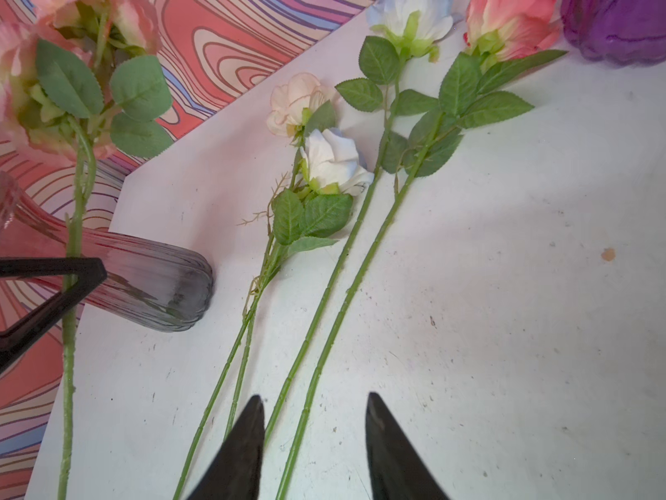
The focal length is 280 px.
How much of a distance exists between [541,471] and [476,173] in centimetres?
19.0

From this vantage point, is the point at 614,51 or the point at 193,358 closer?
the point at 614,51

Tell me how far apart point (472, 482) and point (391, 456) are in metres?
0.159

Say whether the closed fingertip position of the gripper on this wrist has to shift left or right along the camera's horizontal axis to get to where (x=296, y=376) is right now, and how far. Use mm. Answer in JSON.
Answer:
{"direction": "left", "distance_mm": 25}

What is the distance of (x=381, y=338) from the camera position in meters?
0.234

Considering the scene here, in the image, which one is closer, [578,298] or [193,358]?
[578,298]

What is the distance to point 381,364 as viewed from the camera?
0.227m

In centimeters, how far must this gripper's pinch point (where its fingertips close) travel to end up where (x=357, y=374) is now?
15.0

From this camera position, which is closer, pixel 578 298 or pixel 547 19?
pixel 578 298

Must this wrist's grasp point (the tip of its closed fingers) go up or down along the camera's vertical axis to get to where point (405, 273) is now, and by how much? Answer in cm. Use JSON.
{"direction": "up", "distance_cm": 3.2}

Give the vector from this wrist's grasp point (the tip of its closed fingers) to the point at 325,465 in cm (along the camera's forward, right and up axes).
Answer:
(12.7, 0.3, -10.9)

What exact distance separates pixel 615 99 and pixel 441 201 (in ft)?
0.409

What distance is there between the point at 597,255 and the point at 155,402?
1.509 feet

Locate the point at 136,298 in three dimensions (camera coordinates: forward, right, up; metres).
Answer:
(0.281, -0.210, -0.048)

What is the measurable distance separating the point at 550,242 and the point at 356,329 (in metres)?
0.151

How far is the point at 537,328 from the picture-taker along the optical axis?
7.49 inches

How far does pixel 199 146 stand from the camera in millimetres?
518

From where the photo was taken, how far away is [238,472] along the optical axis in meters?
0.061

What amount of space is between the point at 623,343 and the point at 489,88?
0.608ft

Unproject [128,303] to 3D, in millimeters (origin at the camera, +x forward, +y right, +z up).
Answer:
(278, -217, -53)

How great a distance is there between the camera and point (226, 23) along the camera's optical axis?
439 mm

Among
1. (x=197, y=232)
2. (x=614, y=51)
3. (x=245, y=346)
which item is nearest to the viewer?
(x=614, y=51)

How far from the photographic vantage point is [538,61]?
22.5cm

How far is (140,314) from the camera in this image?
0.293 meters

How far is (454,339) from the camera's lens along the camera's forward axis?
0.686 feet

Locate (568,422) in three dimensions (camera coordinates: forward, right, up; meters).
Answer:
(0.170, 0.132, -0.091)

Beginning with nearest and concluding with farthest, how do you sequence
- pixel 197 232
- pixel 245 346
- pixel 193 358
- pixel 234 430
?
pixel 234 430 < pixel 245 346 < pixel 193 358 < pixel 197 232
